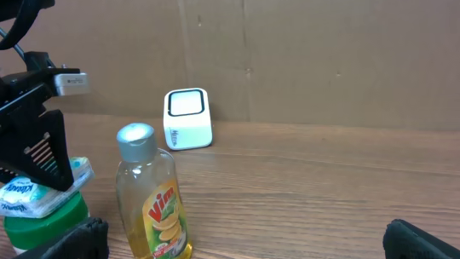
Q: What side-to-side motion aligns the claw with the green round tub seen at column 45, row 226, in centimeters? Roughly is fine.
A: left: 19 cm
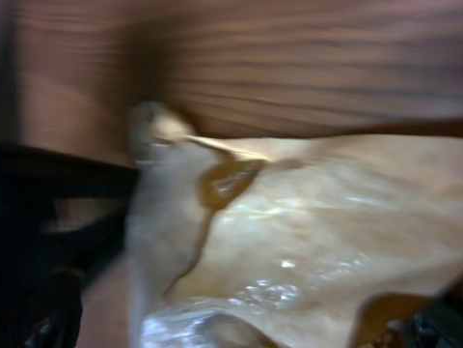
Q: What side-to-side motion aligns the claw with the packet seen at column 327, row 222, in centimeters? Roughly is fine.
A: right: 3 cm
